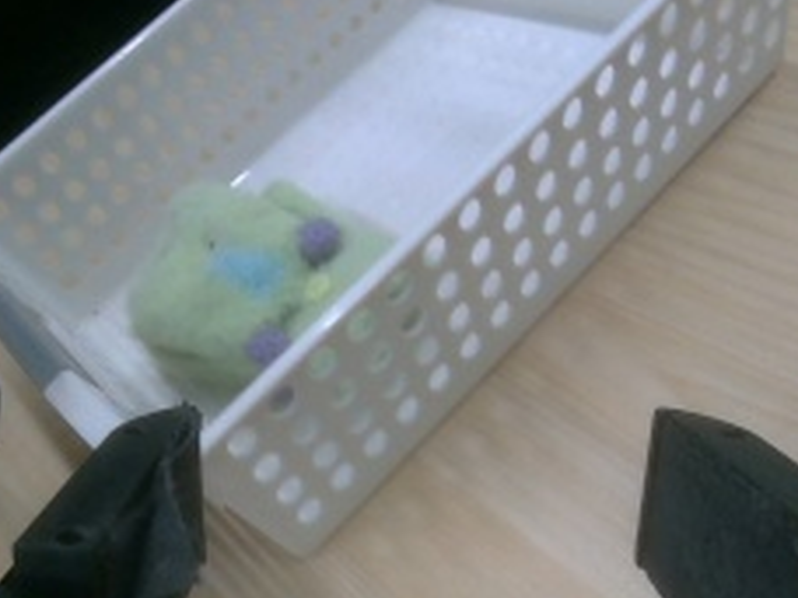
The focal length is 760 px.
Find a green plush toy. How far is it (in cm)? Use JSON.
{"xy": [264, 257], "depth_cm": 27.0}
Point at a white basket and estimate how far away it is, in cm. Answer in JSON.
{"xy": [484, 113], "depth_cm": 34.3}
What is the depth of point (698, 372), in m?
0.239
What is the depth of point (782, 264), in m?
0.248
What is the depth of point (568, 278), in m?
0.267
